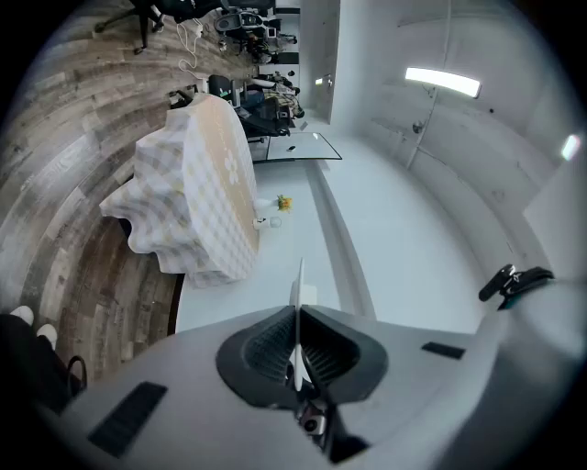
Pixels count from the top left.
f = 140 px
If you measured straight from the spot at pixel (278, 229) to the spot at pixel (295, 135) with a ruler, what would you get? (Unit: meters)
~1.840 m

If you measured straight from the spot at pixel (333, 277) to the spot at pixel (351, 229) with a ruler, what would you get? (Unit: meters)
~0.404 m

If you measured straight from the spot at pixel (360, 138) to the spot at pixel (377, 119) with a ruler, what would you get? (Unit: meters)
~0.607 m

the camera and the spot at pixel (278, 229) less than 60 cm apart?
No

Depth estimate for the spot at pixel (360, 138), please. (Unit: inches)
I'd estimate 105.2 in.

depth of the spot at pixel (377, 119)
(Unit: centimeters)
The spot at pixel (377, 119) sits about 234.5 cm away.

